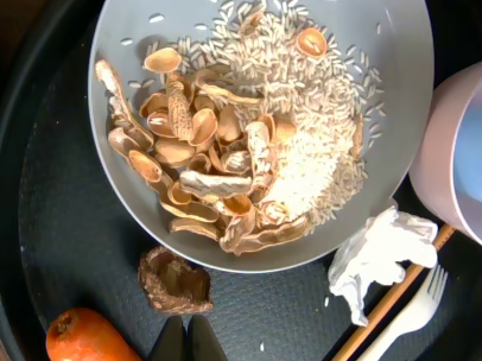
Q: Find the grey plate and give the pixel.
A: (x=137, y=38)
Q: Locate a brown morsel with one point.
A: (x=175, y=280)
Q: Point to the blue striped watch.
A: Not in view
Q: Locate a white tissue and estimate the distance from the camera (inches).
A: (x=374, y=252), 8 inches
